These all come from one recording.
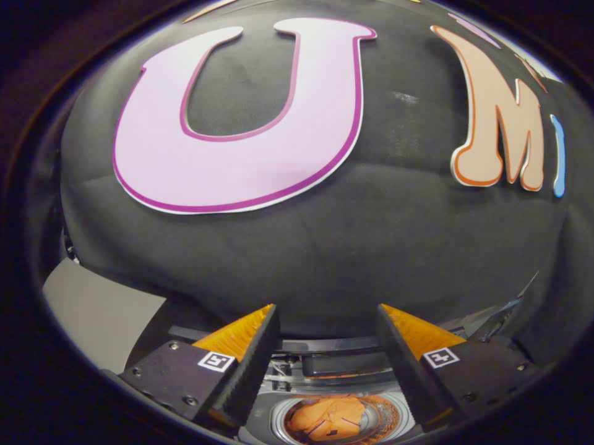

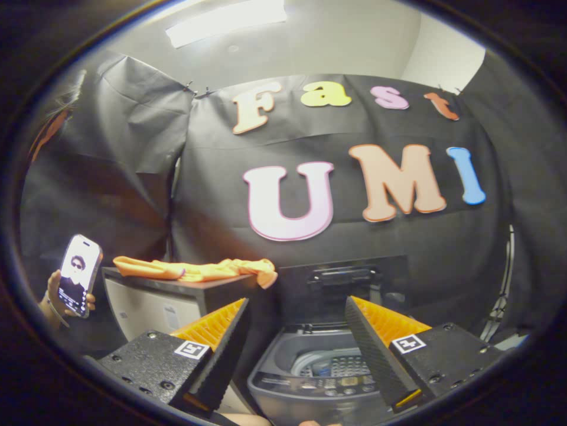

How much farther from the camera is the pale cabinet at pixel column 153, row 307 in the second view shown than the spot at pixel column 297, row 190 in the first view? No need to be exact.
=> 44 mm.
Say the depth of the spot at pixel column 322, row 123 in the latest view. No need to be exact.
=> Around 648 mm.
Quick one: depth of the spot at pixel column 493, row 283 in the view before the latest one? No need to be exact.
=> Around 226 mm.
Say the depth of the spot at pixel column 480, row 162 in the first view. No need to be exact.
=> Around 148 mm.
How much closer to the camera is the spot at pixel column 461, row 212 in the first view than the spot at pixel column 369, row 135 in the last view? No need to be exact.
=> 438 mm.
